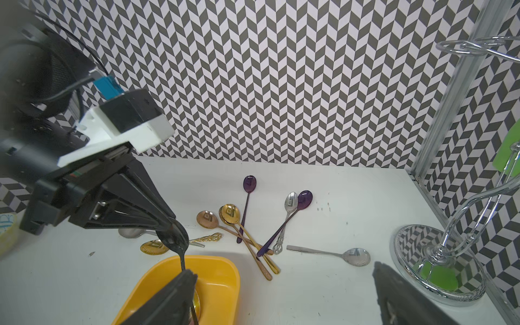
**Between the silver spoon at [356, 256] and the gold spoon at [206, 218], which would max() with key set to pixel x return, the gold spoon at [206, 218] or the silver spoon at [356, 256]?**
the silver spoon

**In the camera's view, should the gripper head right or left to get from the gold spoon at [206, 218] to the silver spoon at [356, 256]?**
right

